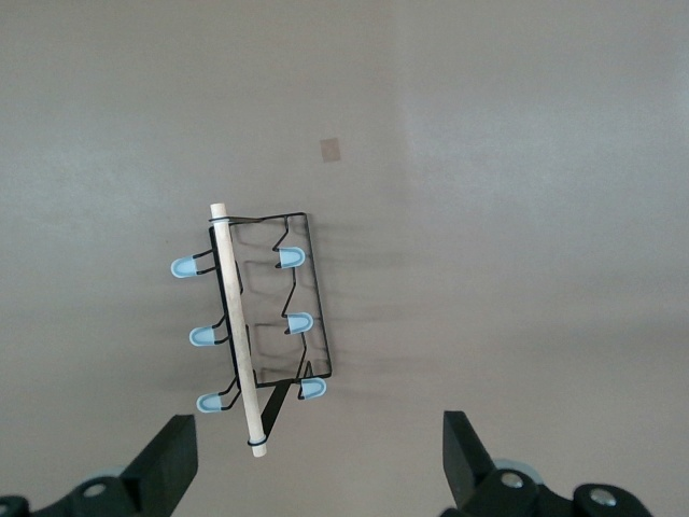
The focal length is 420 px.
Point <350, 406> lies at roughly 58 cm from the camera.
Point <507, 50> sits 53 cm from the camera.
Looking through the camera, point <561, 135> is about 54 cm away.
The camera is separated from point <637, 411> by 58 cm.
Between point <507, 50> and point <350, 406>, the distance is 52 cm.
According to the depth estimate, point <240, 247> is 56 cm from the camera.
